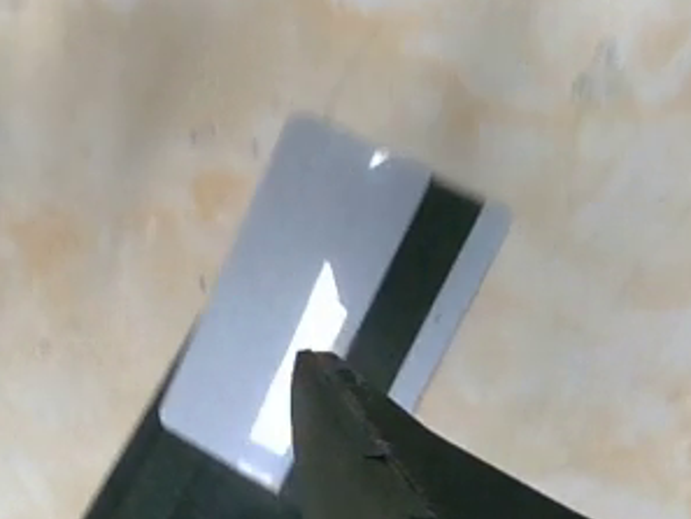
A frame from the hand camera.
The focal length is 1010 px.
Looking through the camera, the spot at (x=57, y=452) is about 10.4 in away.
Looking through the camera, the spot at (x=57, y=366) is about 10.2 in away.
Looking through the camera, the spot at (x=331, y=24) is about 8.9 in away.
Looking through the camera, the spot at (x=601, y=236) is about 8.7 in away.
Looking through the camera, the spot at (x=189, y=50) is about 9.2 in away.
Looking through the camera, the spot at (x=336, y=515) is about 4.7 in away.
